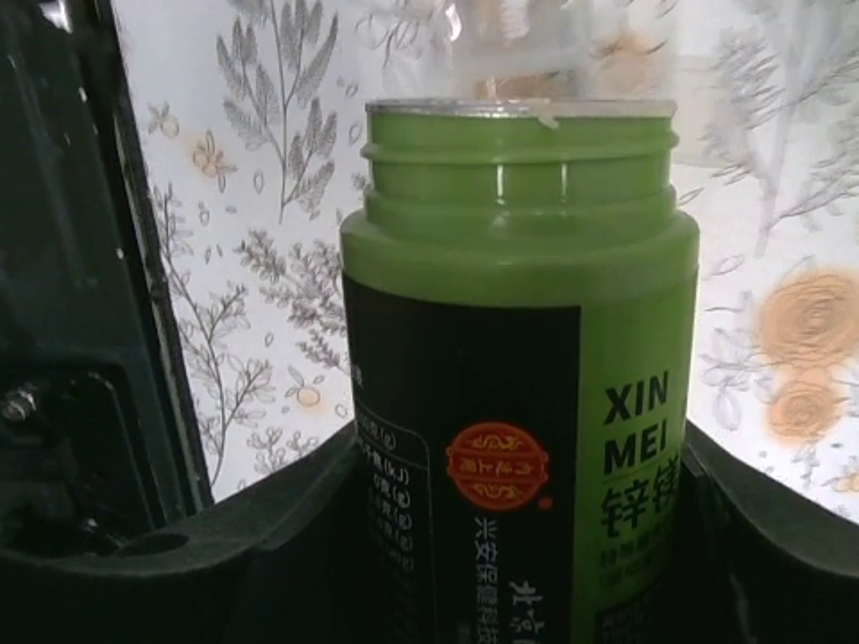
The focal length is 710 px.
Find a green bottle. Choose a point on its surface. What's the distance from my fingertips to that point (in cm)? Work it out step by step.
Where the fingertips would meet: pixel (523, 413), depth ≈ 14.9 cm
Green bottle: pixel (519, 244), depth ≈ 7.8 cm
Ahead = object depth − fingertip depth = 7.8 − 14.9 = -7.1 cm
Right of the fingertips ≈ 0.0 cm
Down from the fingertips ≈ -2.8 cm
Total distance = √(ahead² + right² + down²) = √((-7.1)² + 0.0² + (-2.8)²) = 7.6 cm
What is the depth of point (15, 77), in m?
0.21
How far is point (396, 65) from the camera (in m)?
0.21
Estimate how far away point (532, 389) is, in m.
0.08
